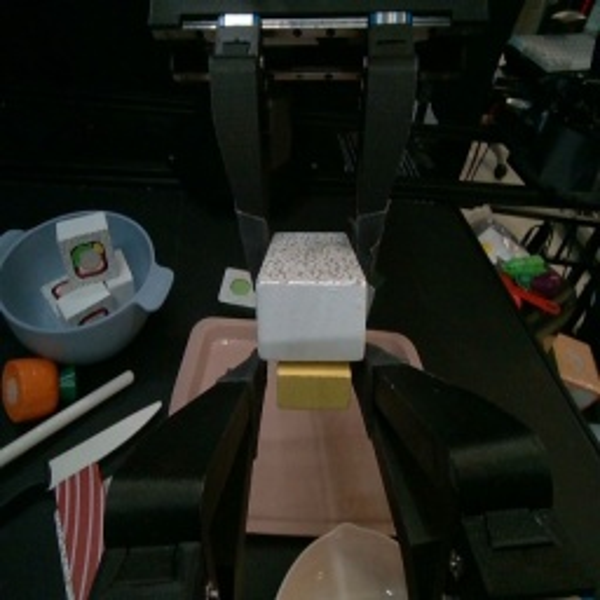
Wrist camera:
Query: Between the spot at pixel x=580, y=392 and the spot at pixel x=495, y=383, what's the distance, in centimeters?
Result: I'd say 89.4 cm.
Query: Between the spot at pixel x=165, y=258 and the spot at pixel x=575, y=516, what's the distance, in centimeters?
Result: I'd say 44.0 cm.
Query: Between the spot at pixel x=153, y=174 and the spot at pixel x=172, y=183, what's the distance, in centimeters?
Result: I'd say 2.9 cm.
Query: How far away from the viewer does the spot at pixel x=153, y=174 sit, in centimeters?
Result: Somewhere near 50.5 cm.
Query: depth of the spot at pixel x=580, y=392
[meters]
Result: It's about 1.036 m away.
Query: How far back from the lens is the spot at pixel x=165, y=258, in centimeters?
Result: That's 42.2 cm.
